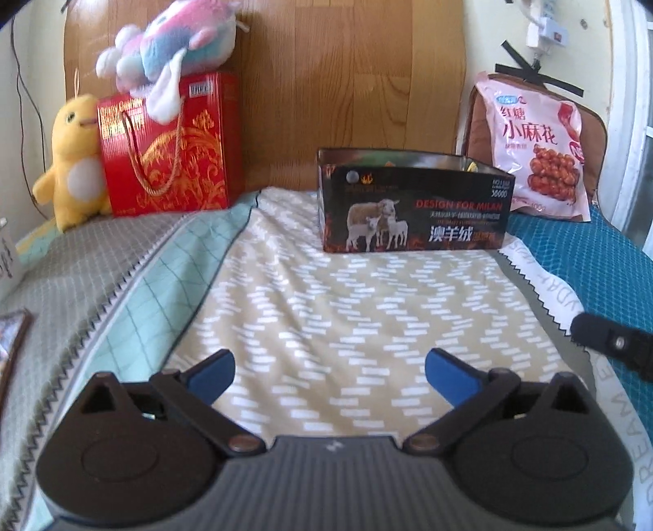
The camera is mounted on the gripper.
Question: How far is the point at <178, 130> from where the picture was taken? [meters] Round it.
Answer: 0.33 meters.

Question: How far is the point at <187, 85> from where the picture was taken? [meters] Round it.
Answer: 0.30 meters.

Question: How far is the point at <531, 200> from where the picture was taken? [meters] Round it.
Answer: 0.38 meters.

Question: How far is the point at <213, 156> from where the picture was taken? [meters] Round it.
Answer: 0.36 meters.

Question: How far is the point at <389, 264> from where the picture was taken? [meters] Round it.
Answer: 0.27 meters.

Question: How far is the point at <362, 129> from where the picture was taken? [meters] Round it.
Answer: 0.45 meters.

